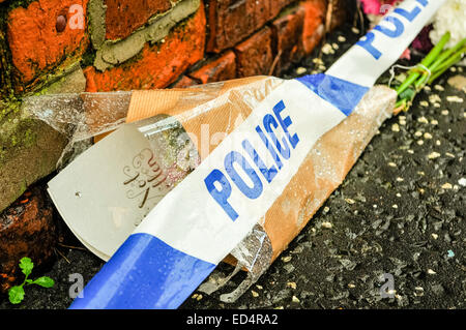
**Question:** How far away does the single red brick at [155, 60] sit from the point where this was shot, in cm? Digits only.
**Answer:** 94.8

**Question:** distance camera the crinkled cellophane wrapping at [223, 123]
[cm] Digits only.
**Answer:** 88.1

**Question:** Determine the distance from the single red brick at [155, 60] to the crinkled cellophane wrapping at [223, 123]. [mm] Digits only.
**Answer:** 125

